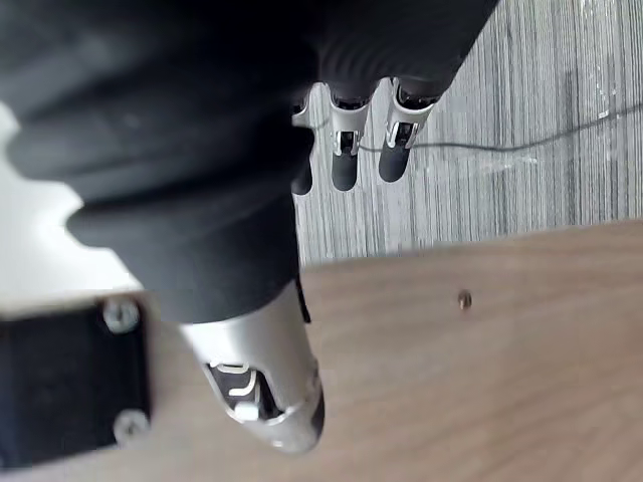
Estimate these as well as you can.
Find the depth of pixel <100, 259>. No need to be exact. It's roughly 16 cm from the lens.
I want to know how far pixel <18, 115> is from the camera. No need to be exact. Around 4 cm.
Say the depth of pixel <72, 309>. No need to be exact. About 10 cm.
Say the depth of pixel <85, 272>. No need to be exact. Approximately 15 cm.
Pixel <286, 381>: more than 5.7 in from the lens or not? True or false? false
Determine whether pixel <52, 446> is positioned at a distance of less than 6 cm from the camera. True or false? false
